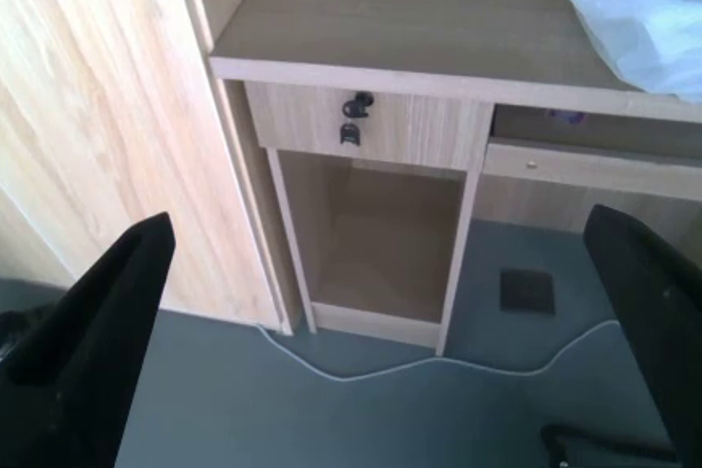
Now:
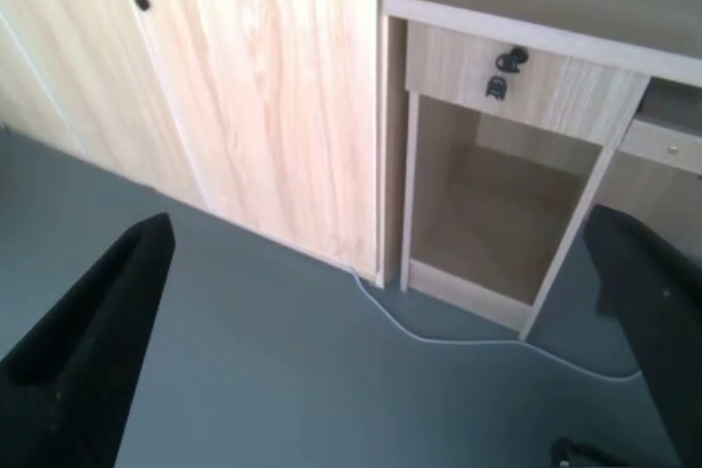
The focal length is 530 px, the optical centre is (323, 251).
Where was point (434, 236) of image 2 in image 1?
[330, 275]
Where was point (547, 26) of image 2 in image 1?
[383, 69]
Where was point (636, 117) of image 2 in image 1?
[490, 140]
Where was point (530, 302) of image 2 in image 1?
[438, 320]
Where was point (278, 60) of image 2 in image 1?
[116, 138]
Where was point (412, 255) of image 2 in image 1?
[312, 299]
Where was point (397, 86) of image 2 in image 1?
[251, 144]
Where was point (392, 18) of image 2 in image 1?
[226, 80]
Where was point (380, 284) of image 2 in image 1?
[287, 332]
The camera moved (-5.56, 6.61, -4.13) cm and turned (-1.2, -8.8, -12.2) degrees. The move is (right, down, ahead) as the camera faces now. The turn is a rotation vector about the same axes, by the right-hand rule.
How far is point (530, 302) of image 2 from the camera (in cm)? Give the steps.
Same point in image 1: (438, 320)
Lens distortion: small
Corrected for the turn = (438, 320) rotated by (1.2, 8.8, 12.2) degrees = (509, 344)
Parallax in y = 344 - 302 = 42 px
Pixels from centre = 344 - 251 = 93 px
Depth = (focal length * move down - pixels from centre * move ahead) / parallax = (530 * 6.61 - 93 * (-4.13)) / 42 = (3503.3 - (-384.09)) / 42 = 3887.39 / 42 = 92.6 cm
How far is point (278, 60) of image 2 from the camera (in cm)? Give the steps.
Same point in image 1: (116, 138)
Lens distortion: small
Corrected for the turn = (116, 138) rotated by (1.2, 8.8, 12.2) degrees = (232, 100)
Parallax in x = 232 - 278 = -46 px
Pixels from centre = 232 - 323 = -91 px
Depth = (focal length * move right - pixels from centre * move ahead) / parallax = (530 * (-5.56) - (-91) * (-4.13)) / (-46) = (-2946.8 - 375.83) / (-46) = -3322.63 / (-46) = 72.2 cm
